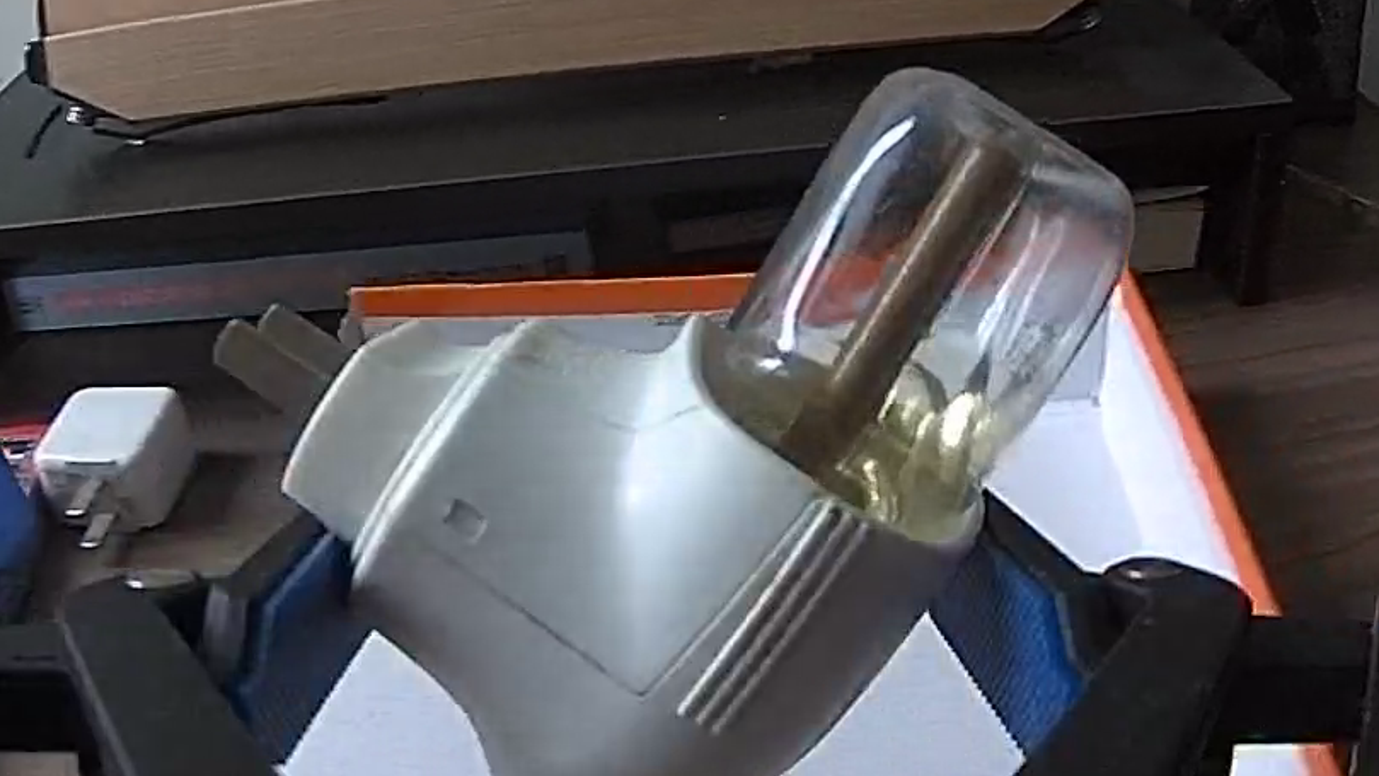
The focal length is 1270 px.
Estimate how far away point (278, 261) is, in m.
0.458
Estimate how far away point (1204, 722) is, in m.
0.071
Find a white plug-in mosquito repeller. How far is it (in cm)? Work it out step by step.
Location: (651, 563)
Endpoints: (428, 670), (1095, 165)
Size in pixels = sqrt((1095 - 428)^2 + (670 - 165)^2) = 837 px
Physical size: about 7.8 cm
Distance = focal length * physical size / size in pixels = 1270 * 7.8 / 837 = 11.8 cm
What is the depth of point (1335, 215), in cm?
45.6
